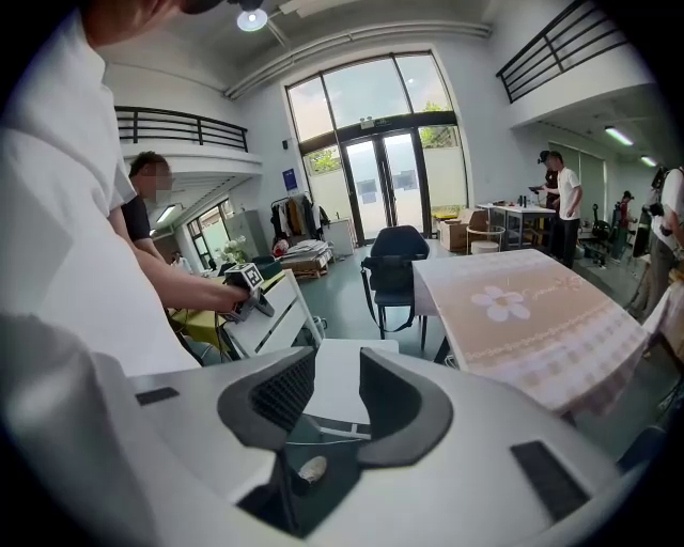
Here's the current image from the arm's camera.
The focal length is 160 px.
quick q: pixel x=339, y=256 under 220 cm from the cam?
Nope.
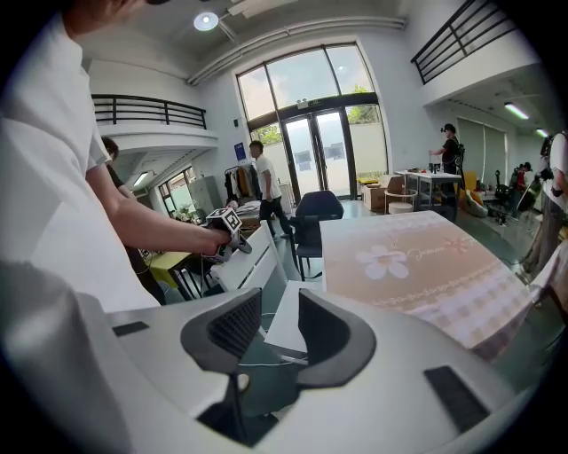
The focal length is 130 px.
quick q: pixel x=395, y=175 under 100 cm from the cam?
Nope.
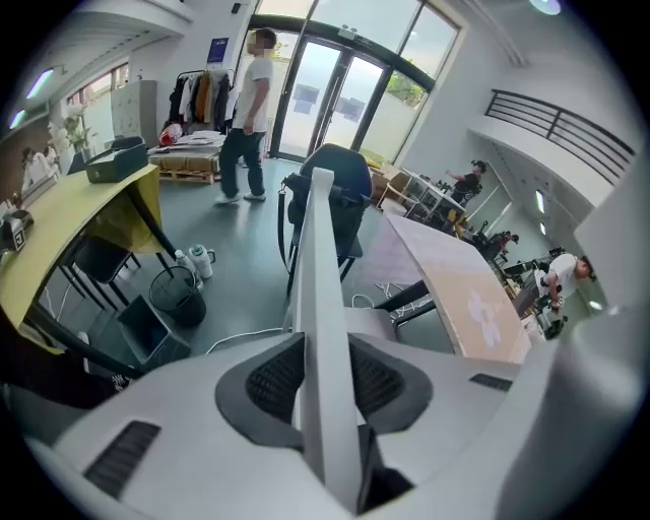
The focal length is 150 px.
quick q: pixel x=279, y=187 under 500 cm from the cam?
Yep.
